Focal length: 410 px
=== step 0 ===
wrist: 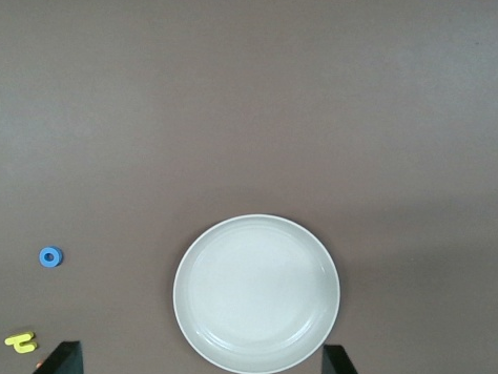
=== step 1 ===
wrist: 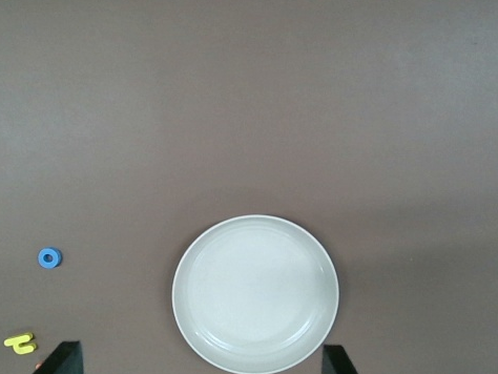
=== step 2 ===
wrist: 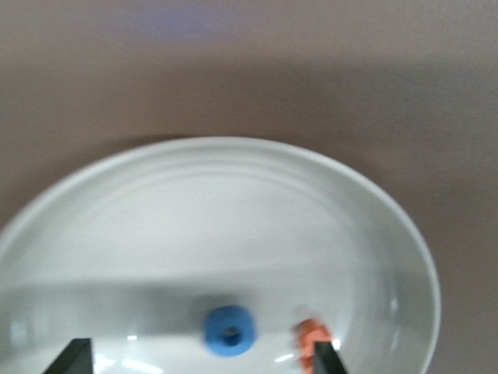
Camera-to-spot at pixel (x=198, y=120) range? Roughly 158mm from the viewpoint.
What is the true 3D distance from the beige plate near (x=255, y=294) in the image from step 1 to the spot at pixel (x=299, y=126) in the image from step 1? Estimated: 210mm.
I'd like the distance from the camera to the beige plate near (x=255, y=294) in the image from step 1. About 499mm from the camera.
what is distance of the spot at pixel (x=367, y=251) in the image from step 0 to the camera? Roughly 503mm from the viewpoint.
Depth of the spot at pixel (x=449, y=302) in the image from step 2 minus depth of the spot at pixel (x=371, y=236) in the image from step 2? That's about 33mm.
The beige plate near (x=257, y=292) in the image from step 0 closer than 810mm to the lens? Yes
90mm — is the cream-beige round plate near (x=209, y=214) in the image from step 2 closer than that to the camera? No
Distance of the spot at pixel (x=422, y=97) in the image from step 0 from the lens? 491mm.
